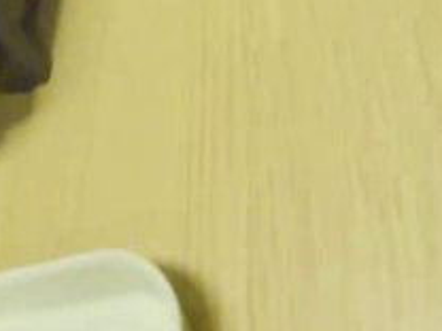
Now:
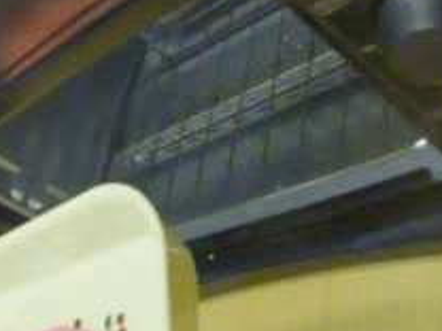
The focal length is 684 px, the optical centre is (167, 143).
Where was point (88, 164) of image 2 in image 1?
out of view
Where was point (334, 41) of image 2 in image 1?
out of view
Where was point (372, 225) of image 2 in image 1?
out of view
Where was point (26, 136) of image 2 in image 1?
out of view
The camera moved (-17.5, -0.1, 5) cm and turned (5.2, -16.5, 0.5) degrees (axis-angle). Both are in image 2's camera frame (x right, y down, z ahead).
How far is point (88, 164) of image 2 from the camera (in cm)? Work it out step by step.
Same point in image 1: out of view, so can't triangulate
Depth ~ 47.3 cm
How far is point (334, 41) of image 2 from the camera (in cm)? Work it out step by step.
Same point in image 1: out of view, so can't triangulate
Depth ~ 22.3 cm
